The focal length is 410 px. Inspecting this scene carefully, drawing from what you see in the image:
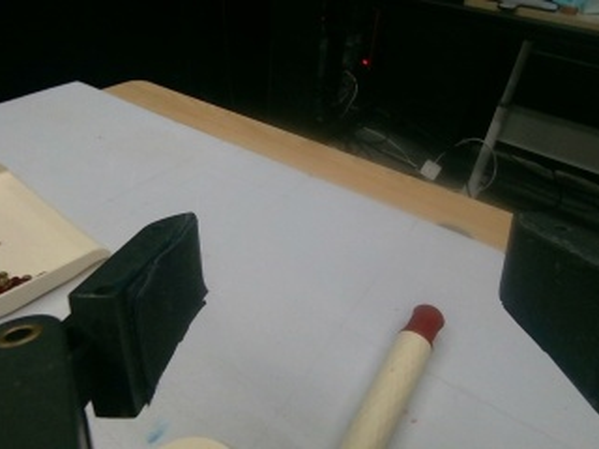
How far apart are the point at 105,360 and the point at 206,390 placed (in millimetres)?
187

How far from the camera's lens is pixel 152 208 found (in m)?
0.367

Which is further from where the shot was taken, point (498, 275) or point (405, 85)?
point (405, 85)

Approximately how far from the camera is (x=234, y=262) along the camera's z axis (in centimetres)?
31.9

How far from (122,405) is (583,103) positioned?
1634 millimetres

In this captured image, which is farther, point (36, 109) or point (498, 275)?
point (36, 109)

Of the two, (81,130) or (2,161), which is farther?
(81,130)

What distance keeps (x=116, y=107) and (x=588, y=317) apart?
0.560 meters

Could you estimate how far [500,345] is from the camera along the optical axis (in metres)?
0.268

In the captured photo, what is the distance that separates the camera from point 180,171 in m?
0.419

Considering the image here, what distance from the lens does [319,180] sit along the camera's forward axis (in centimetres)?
41.7

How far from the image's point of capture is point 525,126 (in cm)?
142.7

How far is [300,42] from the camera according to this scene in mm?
1438

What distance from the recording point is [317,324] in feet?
0.908

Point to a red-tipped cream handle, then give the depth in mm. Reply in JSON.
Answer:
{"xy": [395, 375], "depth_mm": 226}

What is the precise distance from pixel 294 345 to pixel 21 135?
397mm

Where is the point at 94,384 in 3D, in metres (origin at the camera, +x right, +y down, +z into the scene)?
(-0.034, 0.027, 0.069)

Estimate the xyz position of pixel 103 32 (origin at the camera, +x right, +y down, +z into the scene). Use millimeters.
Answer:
(-501, -493, 1064)
